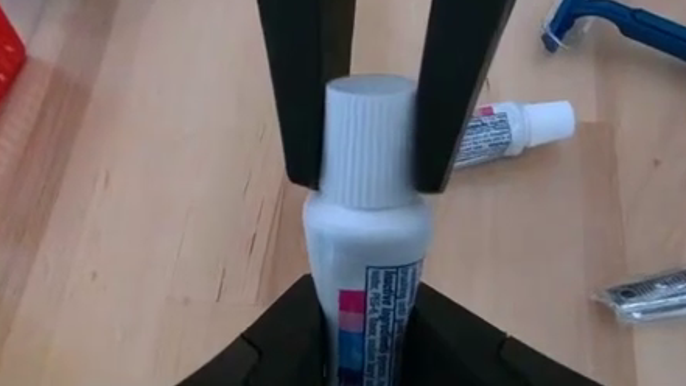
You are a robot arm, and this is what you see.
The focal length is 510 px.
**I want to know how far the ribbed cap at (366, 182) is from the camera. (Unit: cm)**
Estimated at 7.8 cm.

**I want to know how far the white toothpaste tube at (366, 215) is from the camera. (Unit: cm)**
Estimated at 7.9 cm.

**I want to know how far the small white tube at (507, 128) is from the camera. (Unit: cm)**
Estimated at 19.6 cm.

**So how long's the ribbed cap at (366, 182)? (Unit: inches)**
0.8 in, roughly.

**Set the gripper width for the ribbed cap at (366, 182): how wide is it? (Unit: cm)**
The ribbed cap at (366, 182): about 1.3 cm.

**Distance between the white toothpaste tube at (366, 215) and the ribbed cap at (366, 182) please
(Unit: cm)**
I'd say 0.5 cm.

